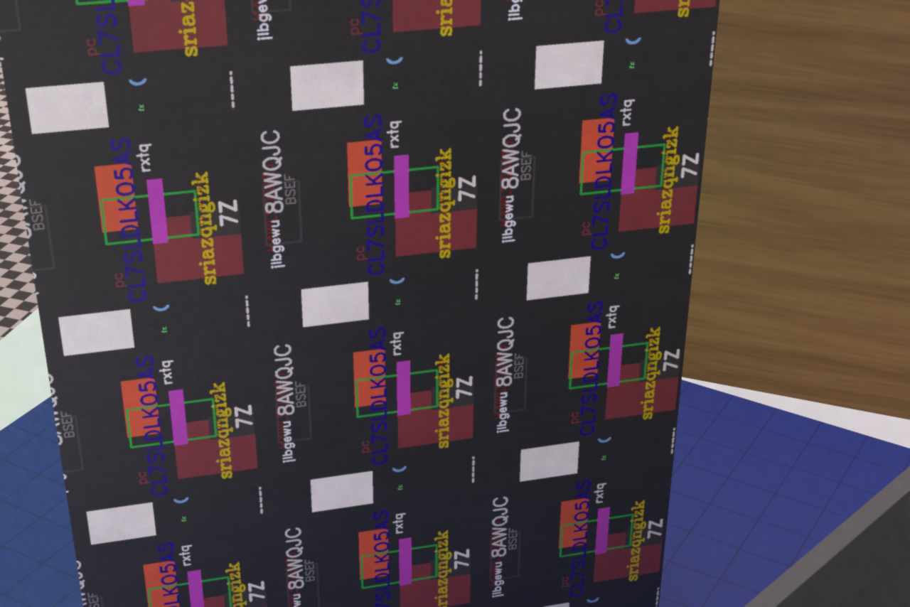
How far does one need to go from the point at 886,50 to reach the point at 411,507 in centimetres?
51.4

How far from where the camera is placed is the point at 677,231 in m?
0.468

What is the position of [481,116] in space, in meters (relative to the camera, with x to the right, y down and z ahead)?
(0.008, -0.054, 0.432)

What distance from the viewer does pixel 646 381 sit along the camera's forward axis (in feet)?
1.622

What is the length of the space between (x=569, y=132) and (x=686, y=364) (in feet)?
1.990

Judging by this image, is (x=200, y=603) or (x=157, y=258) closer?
(x=157, y=258)

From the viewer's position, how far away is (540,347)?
477mm

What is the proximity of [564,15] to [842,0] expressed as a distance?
0.501m

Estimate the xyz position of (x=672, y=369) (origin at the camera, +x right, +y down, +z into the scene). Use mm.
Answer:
(72, 22, 495)

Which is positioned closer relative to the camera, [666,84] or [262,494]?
[666,84]

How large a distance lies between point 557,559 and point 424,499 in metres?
0.059

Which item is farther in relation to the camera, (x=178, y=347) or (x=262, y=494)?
(x=262, y=494)

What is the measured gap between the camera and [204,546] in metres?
0.483

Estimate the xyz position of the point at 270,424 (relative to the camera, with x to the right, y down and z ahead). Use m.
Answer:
(-0.057, 0.037, 0.466)

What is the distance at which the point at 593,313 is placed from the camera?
1.561 ft

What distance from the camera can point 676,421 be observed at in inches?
19.92

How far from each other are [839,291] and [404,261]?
577 mm

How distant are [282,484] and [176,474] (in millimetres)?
34

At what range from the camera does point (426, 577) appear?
1.683 feet

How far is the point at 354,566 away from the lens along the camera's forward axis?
503 mm

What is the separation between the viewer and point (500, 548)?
0.515m
